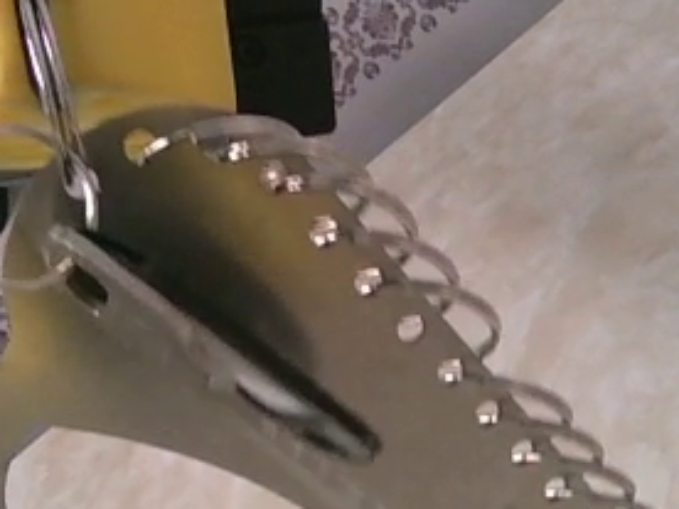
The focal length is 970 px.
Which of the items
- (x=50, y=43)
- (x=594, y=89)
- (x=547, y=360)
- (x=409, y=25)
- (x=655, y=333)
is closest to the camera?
(x=50, y=43)

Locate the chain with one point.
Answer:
(476, 343)

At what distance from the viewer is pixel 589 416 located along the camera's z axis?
41.5 cm

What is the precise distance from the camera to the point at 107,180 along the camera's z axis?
11.8 centimetres

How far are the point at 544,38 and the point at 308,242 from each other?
650 millimetres

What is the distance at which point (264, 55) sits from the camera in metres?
0.195

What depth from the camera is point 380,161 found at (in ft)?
2.486

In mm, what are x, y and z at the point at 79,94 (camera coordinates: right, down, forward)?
(-32, -19, 117)

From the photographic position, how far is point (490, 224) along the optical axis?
1.914 feet

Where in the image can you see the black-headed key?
[266, 374]

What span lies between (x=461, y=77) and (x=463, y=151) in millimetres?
164

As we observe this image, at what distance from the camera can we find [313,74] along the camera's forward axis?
0.648 feet

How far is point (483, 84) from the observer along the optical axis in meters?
0.737

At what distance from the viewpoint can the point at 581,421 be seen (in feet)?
1.369

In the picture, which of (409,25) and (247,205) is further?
(409,25)

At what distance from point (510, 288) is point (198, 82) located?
15.99 inches

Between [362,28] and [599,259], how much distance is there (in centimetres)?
36.7

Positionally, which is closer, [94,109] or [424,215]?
[94,109]

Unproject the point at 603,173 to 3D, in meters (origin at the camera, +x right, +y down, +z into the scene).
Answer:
(0.148, -0.045, 0.546)
